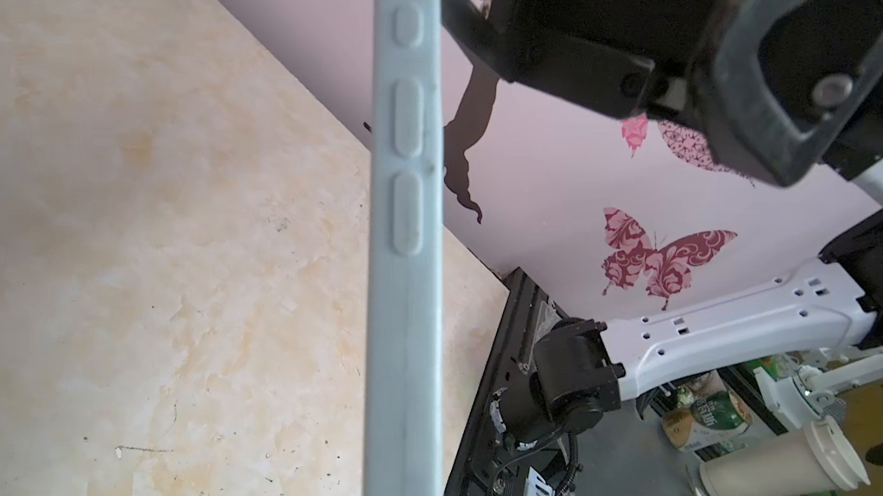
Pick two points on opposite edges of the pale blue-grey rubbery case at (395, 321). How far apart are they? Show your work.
Real span: about 1.0 cm
Opposite edges: (367, 321), (442, 321)
Apparent span = 442 - 367 = 75 px
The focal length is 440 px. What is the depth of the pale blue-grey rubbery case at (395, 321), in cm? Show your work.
Depth = focal length * real span / apparent span = 440 * 1.0 / 75 = 5.9 cm
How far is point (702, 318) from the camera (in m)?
0.394
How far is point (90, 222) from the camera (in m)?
0.360
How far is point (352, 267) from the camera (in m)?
0.518
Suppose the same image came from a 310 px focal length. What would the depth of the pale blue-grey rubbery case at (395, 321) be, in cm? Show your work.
Depth = focal length * real span / apparent span = 310 * 1.0 / 75 = 4.1 cm
